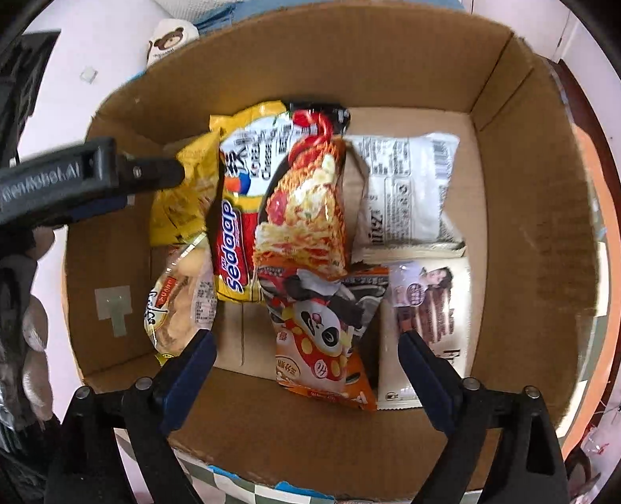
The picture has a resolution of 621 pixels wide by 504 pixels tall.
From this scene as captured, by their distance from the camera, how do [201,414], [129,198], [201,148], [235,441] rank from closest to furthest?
[235,441] < [201,414] < [201,148] < [129,198]

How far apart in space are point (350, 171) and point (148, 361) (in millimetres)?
262

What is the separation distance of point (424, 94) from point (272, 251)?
0.17 m

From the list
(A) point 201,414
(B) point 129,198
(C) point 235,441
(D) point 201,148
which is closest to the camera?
(C) point 235,441

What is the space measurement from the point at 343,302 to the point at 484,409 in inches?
3.35

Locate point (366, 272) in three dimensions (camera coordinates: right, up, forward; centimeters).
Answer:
(2.9, -1.1, 12.3)

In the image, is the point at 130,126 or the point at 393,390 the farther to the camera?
the point at 130,126

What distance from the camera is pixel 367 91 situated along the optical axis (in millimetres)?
157

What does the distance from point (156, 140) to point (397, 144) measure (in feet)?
0.79

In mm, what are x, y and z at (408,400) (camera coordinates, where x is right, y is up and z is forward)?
(68, -100, 135)

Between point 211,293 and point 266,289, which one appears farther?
point 211,293

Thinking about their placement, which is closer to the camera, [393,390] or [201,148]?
[393,390]

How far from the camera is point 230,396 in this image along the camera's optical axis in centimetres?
15.8

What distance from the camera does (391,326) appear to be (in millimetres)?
139

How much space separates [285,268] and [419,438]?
0.449 ft

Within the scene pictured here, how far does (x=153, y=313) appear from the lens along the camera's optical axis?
15.2 cm

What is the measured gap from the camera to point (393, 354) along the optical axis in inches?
5.43

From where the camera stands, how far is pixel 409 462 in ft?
0.28

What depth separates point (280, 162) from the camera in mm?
155

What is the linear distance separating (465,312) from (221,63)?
23.1 centimetres

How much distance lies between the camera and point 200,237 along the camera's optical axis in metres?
0.16

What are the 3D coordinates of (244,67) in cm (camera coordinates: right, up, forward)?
(-4.5, 13.1, 13.1)

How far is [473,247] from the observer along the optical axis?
0.15 meters
